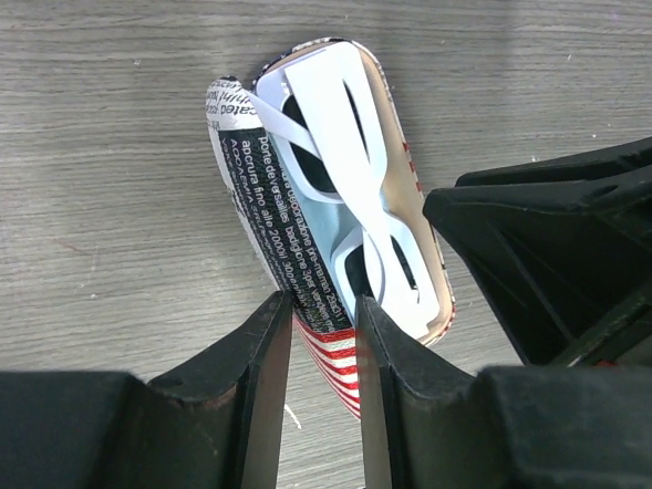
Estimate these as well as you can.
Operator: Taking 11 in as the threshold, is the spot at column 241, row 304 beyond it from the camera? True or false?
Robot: False
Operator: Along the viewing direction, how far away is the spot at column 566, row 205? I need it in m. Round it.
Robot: About 0.12 m
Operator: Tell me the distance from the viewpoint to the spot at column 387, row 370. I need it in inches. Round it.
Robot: About 3 in
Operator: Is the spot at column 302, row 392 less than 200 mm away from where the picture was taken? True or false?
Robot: False
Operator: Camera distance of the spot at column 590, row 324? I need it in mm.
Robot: About 126 mm
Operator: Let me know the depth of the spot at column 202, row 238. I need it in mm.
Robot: About 200 mm
